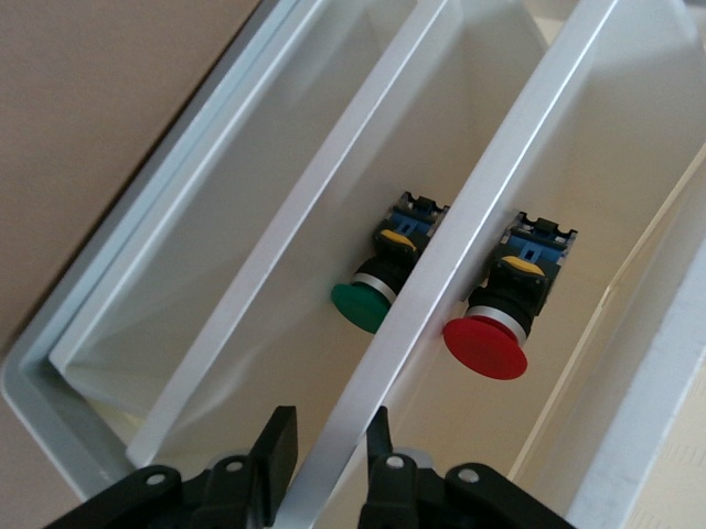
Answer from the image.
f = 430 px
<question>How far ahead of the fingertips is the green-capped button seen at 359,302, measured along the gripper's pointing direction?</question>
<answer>~6.0cm</answer>
